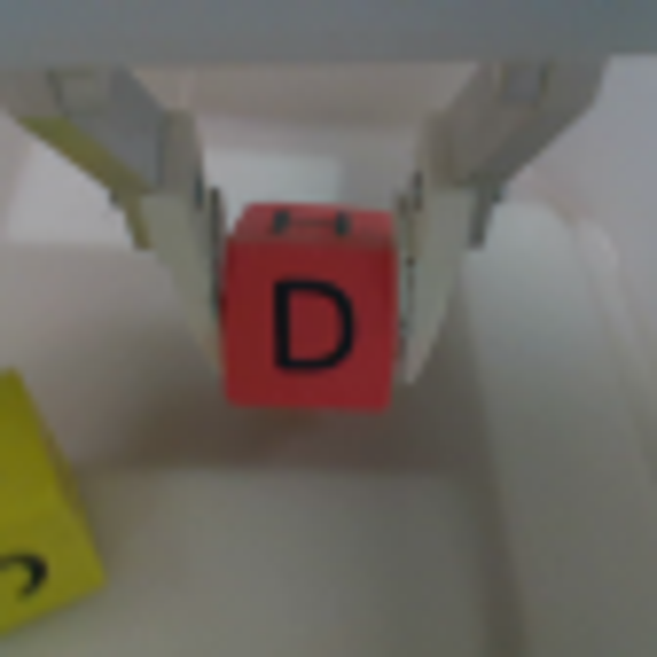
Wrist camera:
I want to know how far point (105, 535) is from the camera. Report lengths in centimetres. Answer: 16.7 cm.
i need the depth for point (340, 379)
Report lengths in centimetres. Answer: 16.8 cm.
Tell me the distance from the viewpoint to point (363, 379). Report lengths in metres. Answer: 0.167 m.
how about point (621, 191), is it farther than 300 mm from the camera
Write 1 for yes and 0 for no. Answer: 0
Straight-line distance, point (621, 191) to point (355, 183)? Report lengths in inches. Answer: 3.1 in.
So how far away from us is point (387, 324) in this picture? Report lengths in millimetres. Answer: 163 mm.
